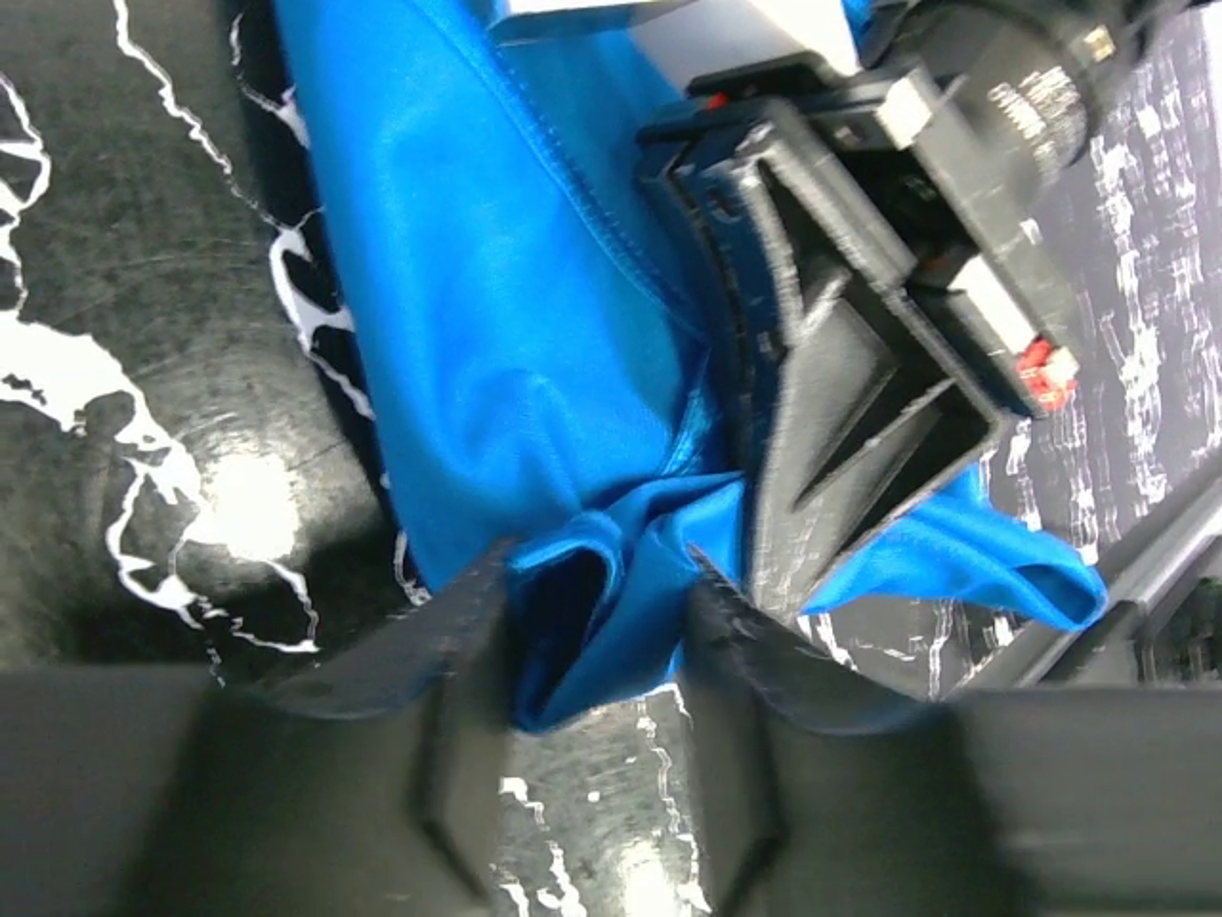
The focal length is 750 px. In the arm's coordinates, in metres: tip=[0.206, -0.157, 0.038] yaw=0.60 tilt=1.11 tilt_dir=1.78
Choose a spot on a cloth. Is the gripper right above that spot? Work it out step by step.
Cloth: pixel (531, 325)
Going straight down, the gripper lands at: (604, 562)
Error right in the image: about -0.007 m
Error up in the image: about 0.051 m
Image right, in the arm's axes = (cos(yaw), sin(yaw)) = (cos(0.60), sin(0.60)) = (0.825, 0.565)
Image up, in the arm's axes = (-sin(yaw), cos(yaw)) = (-0.565, 0.825)
Move = error right * image right + error up * image up = -0.007 * (0.825, 0.565) + 0.051 * (-0.565, 0.825) = (-0.035, 0.038) m
Goal = tip + move = (0.206, -0.157) + (-0.035, 0.038) = (0.171, -0.119) m
Length of the move = sqrt((-0.035)^2 + 0.038^2) = 0.052 m
Lined up (within 0.02 m)? 0.052 >= 0.02, so no
